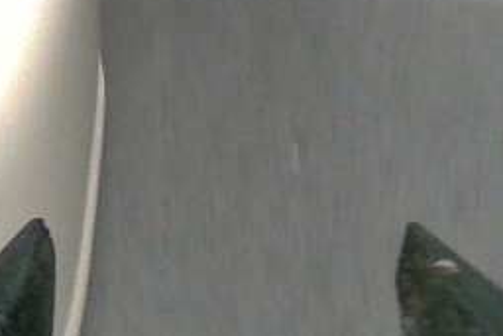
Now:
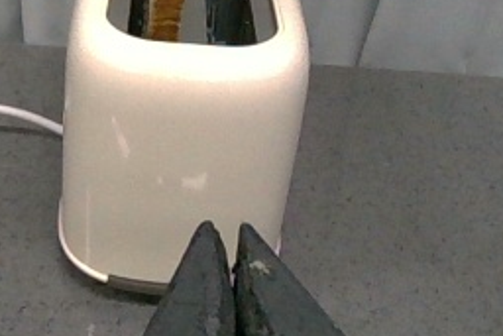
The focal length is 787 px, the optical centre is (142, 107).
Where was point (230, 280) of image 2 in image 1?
on the gripper
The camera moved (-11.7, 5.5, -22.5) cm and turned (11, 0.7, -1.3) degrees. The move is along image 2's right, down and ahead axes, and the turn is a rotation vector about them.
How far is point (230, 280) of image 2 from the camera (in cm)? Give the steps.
Same point in image 1: it moves with the camera, so can't triangulate
Depth by eye ≈ 8.8 cm
